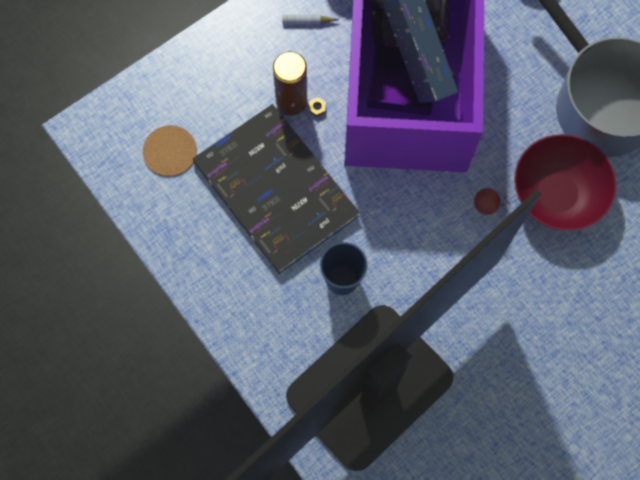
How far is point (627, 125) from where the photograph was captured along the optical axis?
173.1cm

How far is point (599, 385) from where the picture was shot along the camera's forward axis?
161.3cm

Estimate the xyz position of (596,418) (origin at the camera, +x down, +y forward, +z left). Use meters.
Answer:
(0.271, 1.598, -0.419)

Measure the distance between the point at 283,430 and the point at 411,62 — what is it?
2.148 feet

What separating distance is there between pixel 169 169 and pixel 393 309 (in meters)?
0.427

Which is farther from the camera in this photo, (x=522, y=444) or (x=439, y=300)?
(x=522, y=444)

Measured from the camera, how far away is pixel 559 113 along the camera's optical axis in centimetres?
172.1

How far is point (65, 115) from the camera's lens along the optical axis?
1.738 meters

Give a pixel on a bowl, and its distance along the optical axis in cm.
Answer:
(566, 181), 170.3 cm

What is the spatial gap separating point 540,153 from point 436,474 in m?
0.534

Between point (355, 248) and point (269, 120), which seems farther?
point (269, 120)

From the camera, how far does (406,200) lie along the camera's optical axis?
169.7cm

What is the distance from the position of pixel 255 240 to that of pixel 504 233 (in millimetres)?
478

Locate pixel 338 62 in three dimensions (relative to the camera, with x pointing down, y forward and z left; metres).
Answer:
(-0.298, 1.767, -0.031)

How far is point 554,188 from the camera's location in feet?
5.575

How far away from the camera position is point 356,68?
1577 mm

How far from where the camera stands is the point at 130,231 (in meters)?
1.681

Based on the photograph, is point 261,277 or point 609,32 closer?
point 261,277

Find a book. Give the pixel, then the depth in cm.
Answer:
(276, 188), 167.9 cm
